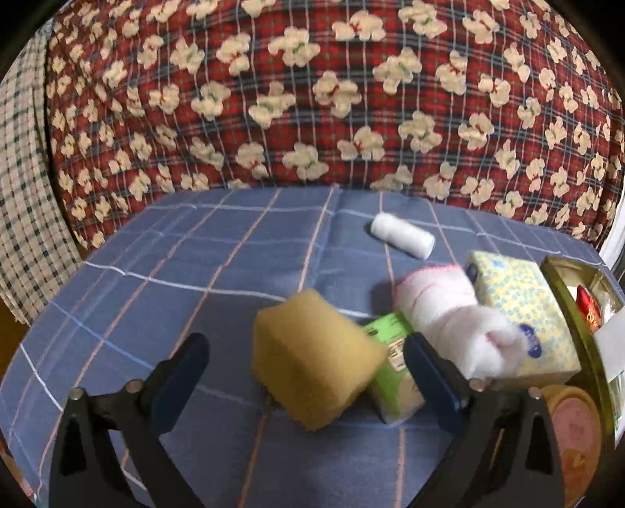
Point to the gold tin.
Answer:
(577, 321)

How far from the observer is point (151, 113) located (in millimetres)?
322

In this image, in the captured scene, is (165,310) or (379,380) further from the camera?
(165,310)

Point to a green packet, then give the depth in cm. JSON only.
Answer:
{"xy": [394, 375], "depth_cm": 12.5}

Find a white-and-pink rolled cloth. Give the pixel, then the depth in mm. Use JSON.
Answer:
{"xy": [441, 313], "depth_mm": 122}

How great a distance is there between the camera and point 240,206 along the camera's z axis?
14.48 inches

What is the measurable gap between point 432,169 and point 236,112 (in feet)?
1.14

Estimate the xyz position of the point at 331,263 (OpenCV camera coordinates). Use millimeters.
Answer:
(26, -4, 249)

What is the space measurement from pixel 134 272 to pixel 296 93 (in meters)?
0.34

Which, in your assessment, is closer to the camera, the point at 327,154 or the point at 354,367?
the point at 354,367

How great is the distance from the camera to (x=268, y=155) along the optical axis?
0.38 meters

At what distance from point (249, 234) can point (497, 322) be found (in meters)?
0.28

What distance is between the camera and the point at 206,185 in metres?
0.46

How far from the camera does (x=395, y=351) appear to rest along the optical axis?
0.14 meters

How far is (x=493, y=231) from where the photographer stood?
0.31 metres

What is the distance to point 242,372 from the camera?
0.15m

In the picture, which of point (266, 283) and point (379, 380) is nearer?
point (379, 380)

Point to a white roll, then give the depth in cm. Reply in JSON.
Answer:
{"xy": [402, 235], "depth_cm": 26.1}

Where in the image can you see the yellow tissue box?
[523, 313]

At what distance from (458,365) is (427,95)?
37.2cm

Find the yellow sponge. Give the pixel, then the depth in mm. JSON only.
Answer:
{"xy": [316, 364], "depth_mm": 103}

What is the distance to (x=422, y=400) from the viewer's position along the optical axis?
0.11 meters

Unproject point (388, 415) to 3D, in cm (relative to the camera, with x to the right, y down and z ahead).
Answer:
(5.0, 8.8, 11.7)
